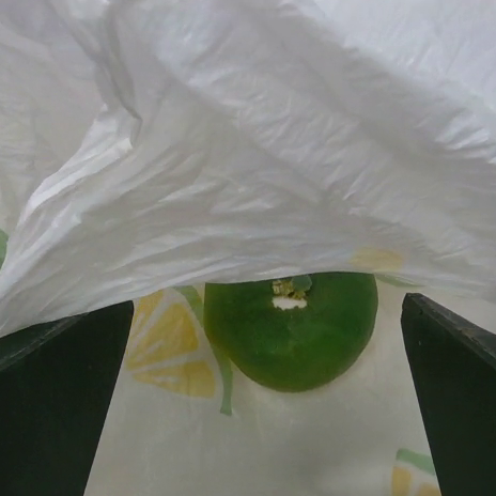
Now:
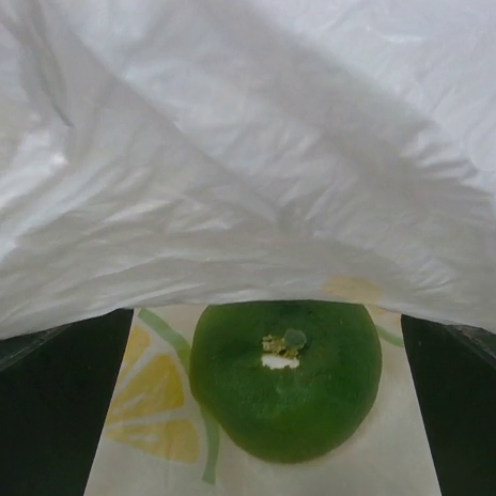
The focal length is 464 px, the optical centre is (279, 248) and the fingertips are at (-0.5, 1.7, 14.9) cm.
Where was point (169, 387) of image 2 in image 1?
[184, 332]
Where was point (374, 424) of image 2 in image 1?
[373, 354]
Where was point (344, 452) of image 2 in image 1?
[347, 379]
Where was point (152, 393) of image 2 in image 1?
[169, 339]
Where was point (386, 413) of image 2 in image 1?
[383, 343]
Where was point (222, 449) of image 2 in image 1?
[236, 383]
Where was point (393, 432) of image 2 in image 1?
[390, 360]
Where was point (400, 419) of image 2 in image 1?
[395, 347]
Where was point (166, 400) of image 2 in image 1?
[182, 344]
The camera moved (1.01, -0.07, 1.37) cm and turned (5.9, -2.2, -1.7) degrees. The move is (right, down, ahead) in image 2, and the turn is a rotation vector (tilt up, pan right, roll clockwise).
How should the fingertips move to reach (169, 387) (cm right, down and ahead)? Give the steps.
Match in image 1: (184, 332)
Lens distortion: small
Corrected for the turn = (184, 332) rotated by (-5.9, 2.2, 1.7) degrees = (197, 379)
Disparity in x = 197 - 169 = 28 px
Pixels from centre = 197 - 279 = -82 px
Depth = (focal length · move right - pixels from centre · move ahead) / disparity = (464 · 1.01 - (-82) · 1.37) / 28 = (468.64 - (-112.34)) / 28 = 580.98 / 28 = 20.7 cm
Right of the camera = (x - centre x) · depth / focal length = (169 - 279) · 20.7 / 464 = -4.9 cm
Down from the camera = (y - centre y) · depth / focal length = (387 - 248) · 20.7 / 464 = 6.2 cm
Offset = (right, down, depth) - fingertips = (-4.9, 6.2, 20.7) - (-0.5, 1.7, 14.9) = (-4.4, 4.5, 5.8) cm
Between the fingers? no
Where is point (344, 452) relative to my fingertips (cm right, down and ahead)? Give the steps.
Match in image 1: (347, 379)
Lens distortion: small
Corrected for the turn = (347, 379) rotated by (-5.9, 2.2, 1.7) degrees = (363, 436)
Disparity in x = 363 - 344 = 19 px
Pixels from centre = 363 - 279 = 84 px
Depth = (focal length · move right - pixels from centre · move ahead) / disparity = (464 · 1.01 - 84 · 1.37) / 19 = (468.64 - 115.08) / 19 = 353.56 / 19 = 18.6 cm
Right of the camera = (x - centre x) · depth / focal length = (344 - 279) · 18.6 / 464 = 2.6 cm
Down from the camera = (y - centre y) · depth / focal length = (452 - 248) · 18.6 / 464 = 8.2 cm
Offset = (right, down, depth) - fingertips = (2.6, 8.2, 18.6) - (-0.5, 1.7, 14.9) = (3.1, 6.5, 3.7) cm
Between the fingers? no
